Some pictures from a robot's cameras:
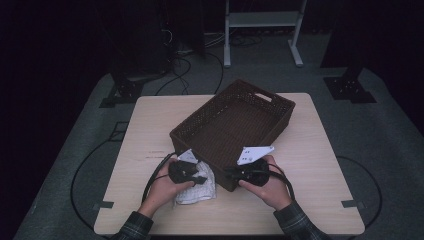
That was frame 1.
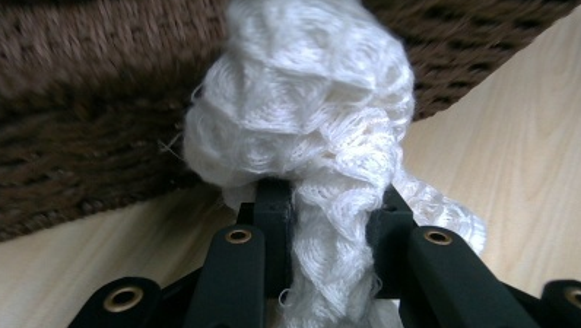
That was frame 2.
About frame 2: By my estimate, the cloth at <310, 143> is 71 millimetres from the camera.
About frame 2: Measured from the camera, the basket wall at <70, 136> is 81 millimetres away.
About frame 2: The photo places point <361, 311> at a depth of 72 millimetres.
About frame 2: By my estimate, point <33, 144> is 79 millimetres from the camera.
